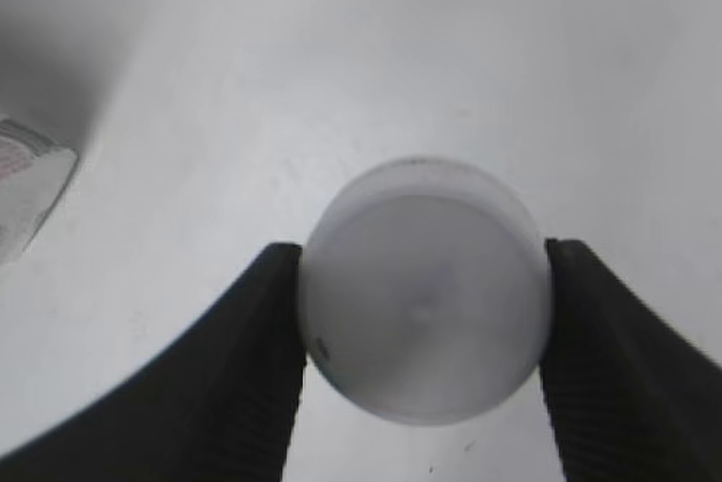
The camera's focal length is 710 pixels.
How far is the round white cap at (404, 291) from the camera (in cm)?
10.7
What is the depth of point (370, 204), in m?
0.11
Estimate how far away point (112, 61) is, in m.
0.26
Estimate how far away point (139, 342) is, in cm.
28.5
